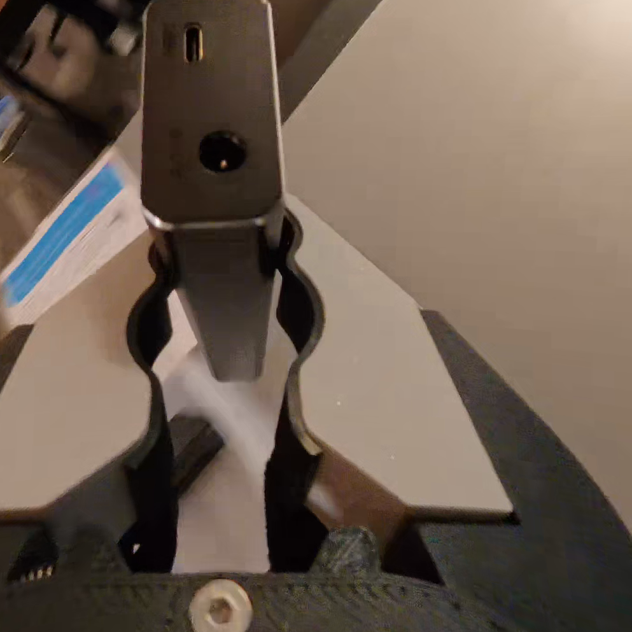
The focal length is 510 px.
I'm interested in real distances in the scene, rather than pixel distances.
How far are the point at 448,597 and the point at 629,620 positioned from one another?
20mm

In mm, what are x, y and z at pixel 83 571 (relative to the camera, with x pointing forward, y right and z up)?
(56, -26, -28)

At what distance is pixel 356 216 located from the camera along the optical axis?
41.2cm

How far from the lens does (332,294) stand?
10.2 centimetres

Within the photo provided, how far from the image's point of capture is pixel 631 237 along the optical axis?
1.116 feet

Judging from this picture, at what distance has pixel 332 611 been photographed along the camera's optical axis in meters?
0.055

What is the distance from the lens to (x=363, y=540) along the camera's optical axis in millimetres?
65

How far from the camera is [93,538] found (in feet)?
0.194

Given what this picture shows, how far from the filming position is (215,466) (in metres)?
0.412

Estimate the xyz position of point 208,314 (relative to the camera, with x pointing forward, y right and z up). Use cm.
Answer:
(12.3, -2.8, 0.1)

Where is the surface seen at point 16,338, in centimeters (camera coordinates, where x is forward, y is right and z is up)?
(8.2, -5.3, -0.4)

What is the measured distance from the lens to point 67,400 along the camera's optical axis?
0.074 meters

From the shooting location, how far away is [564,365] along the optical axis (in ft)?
1.113
